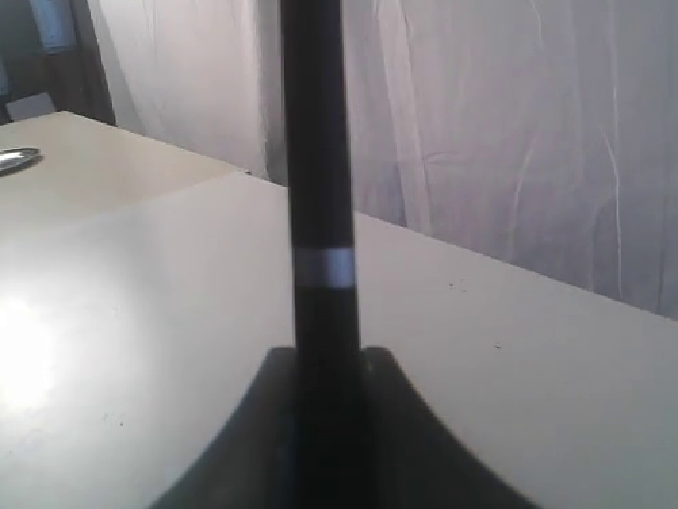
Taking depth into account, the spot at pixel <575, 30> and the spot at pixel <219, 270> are four hundred ninety-seven millimetres apart.
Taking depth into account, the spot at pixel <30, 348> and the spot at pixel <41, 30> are two thousand six hundred eighteen millimetres apart.
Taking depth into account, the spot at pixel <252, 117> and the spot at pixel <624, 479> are one thousand ninety-three millimetres apart.
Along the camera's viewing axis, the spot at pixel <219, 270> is eight hundred fifty millimetres out.
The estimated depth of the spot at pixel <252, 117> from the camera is one thousand three hundred eighty-eight millimetres.
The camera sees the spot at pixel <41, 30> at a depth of two thousand eight hundred eighty-seven millimetres.
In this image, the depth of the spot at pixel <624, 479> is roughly four hundred fifty-six millimetres.
